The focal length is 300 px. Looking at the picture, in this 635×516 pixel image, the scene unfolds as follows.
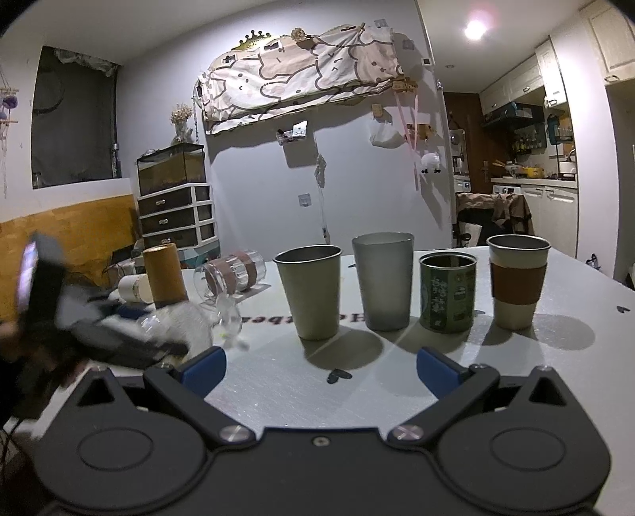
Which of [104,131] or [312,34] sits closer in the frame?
[312,34]

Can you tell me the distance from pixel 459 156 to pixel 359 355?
3345 mm

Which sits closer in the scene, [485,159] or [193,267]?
[193,267]

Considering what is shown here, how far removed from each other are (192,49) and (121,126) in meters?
0.618

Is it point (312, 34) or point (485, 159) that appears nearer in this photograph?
point (312, 34)

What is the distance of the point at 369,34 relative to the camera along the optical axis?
0.967m

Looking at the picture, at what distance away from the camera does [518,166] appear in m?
2.265

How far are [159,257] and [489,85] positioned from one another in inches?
131.24

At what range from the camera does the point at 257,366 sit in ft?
1.010

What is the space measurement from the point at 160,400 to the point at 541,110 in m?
3.282

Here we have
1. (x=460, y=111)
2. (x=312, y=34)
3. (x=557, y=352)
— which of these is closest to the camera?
(x=557, y=352)

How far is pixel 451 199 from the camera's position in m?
1.212

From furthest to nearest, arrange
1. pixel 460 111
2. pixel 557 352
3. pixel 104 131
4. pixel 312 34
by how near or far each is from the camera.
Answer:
pixel 460 111 → pixel 104 131 → pixel 312 34 → pixel 557 352

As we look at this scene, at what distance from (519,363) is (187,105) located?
161.4 centimetres

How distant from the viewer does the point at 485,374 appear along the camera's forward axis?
8.0 cm

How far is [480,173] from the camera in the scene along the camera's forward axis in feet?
9.541

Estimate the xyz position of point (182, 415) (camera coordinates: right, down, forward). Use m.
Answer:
(-0.036, 0.035, 0.062)

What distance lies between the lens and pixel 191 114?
1.187 meters

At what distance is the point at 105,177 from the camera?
1240mm

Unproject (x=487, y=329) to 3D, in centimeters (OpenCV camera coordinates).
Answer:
(19.4, 6.4, 31.0)

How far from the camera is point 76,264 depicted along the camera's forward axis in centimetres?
99.4

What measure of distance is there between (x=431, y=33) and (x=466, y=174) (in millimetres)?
1850

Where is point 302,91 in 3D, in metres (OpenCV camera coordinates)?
(-0.094, -0.791, 1.093)
